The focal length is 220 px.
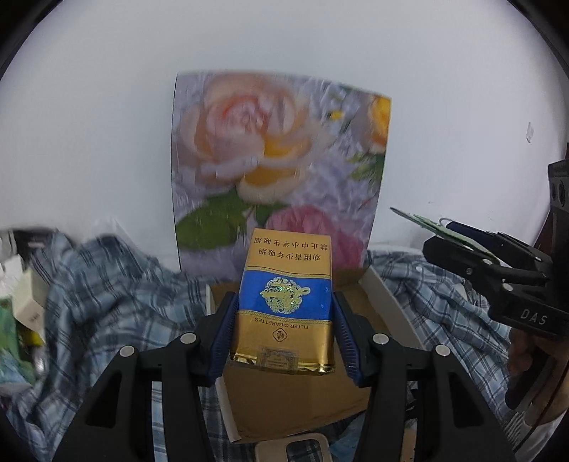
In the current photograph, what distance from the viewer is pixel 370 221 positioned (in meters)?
0.320

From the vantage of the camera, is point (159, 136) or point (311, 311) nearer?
point (311, 311)

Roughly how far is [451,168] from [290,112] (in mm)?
423

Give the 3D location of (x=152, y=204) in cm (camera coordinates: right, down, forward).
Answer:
(-20.1, -5.5, 28.5)

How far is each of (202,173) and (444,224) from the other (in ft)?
1.606

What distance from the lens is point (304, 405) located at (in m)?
0.183

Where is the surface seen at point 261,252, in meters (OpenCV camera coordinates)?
(-0.014, 0.007, 0.128)

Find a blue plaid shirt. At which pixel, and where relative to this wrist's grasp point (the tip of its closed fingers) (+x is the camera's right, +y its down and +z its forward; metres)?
(107, 295), offset (-0.234, 0.038, 0.080)

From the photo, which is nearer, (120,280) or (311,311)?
(311,311)

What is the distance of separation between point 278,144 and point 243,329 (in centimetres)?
22.4

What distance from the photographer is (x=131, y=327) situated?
0.210 meters

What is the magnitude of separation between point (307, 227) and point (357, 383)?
252 millimetres

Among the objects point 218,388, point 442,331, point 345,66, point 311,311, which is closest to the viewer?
point 311,311

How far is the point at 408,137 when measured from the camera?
0.324m

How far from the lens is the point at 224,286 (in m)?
0.255

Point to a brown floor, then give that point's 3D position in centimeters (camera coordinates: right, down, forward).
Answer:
(306, 402), at (2.3, 17.4, 18.7)

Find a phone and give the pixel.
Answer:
[295, 450]

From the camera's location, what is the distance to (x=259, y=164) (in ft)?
0.852

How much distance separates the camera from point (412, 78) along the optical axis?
0.834 ft

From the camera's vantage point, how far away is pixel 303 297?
111mm
